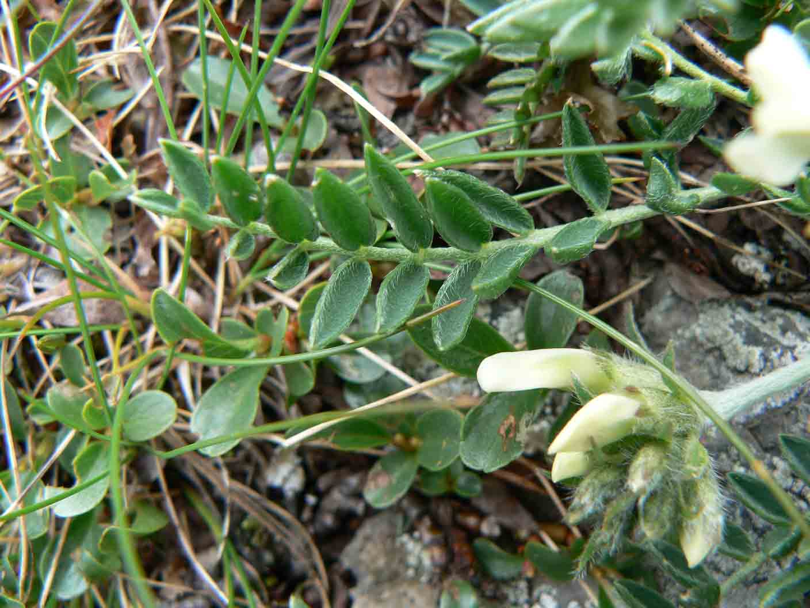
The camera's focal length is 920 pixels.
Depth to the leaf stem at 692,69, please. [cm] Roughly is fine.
11
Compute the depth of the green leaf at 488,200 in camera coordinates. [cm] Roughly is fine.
11
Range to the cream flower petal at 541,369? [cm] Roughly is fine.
11
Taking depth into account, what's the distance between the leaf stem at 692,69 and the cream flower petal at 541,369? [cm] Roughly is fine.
4
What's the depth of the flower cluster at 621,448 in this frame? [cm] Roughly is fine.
10
